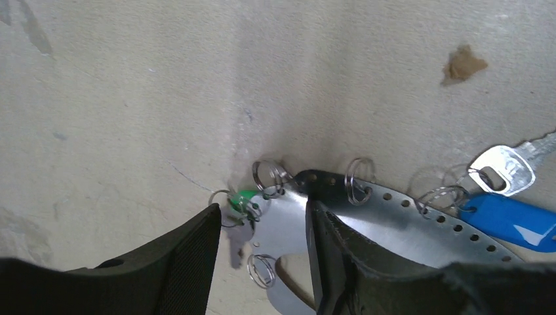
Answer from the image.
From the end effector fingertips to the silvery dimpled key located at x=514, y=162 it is 116 millimeters.
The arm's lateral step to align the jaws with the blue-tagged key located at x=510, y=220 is 115 millimeters right.
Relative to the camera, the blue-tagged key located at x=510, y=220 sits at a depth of 131 millimeters.
